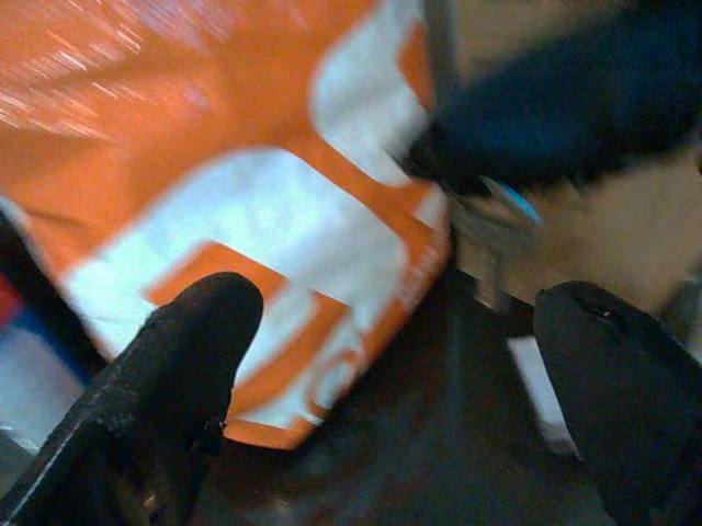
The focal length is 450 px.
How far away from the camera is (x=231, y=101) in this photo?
0.238m

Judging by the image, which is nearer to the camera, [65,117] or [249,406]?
[65,117]

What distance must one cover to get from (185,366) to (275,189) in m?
0.215

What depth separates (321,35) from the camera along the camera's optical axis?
0.257 m

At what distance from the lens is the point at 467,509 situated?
295mm

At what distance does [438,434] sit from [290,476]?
0.389ft

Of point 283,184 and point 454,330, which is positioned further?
point 454,330

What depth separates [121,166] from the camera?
224 millimetres

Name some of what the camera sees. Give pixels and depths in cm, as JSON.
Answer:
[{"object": "bag", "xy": [221, 164], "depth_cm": 24.7}]

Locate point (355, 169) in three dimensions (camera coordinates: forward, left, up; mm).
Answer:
(310, -1, 68)

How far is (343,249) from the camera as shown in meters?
0.326

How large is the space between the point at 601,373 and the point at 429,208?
33.3 centimetres

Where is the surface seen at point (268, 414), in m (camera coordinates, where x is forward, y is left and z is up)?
(0.337, 0.066, -0.113)

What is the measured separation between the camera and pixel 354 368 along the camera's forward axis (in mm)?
377

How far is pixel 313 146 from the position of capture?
27.9 centimetres

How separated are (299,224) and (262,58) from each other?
101mm

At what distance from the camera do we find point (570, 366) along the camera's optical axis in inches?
3.36

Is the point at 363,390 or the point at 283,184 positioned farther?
the point at 363,390
